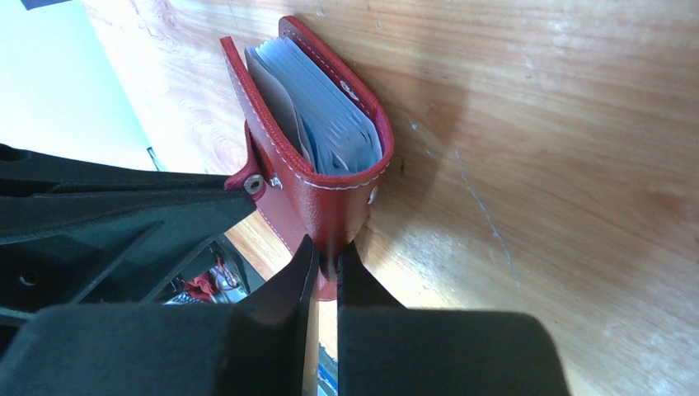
How far are the gripper fingertips from the card holder near column 314, row 204?

0.051 m

